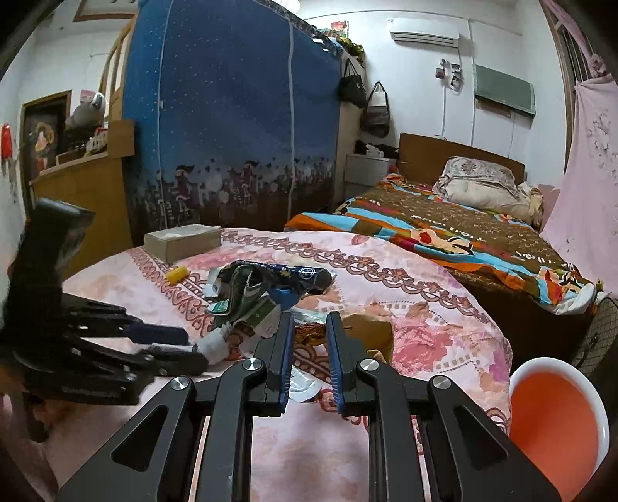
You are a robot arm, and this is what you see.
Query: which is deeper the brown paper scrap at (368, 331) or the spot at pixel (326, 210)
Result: The spot at pixel (326, 210)
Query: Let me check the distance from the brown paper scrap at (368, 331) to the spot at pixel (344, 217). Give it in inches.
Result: Roughly 23.4 inches
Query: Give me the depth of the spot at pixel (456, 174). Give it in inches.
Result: Roughly 66.4 inches
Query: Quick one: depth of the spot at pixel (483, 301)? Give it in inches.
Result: Roughly 20.6 inches
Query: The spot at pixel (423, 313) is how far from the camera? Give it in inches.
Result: Roughly 9.1 inches
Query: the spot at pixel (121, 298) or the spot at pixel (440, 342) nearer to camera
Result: The spot at pixel (440, 342)
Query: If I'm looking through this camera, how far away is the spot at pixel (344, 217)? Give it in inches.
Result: Roughly 28.5 inches
